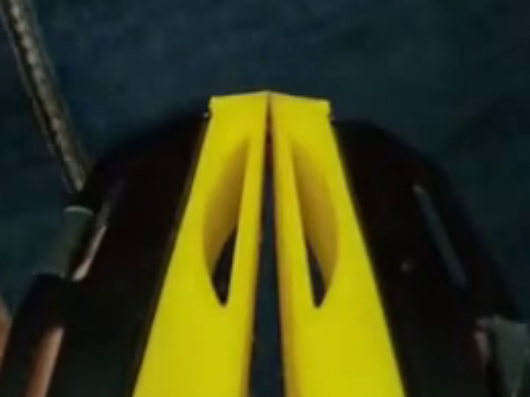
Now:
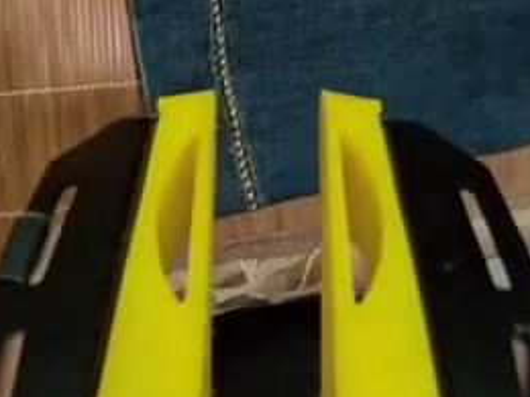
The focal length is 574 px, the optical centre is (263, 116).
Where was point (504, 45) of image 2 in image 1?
out of view
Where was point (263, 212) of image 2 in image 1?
out of view
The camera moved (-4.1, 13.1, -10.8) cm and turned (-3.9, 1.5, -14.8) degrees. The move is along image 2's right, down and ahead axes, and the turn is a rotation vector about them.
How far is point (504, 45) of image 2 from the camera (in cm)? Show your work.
In image 1: out of view, so can't triangulate
Depth by eye ~ 39.4 cm
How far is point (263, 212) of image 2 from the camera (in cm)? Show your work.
In image 1: out of view, so can't triangulate
Depth by eye ~ 36.8 cm
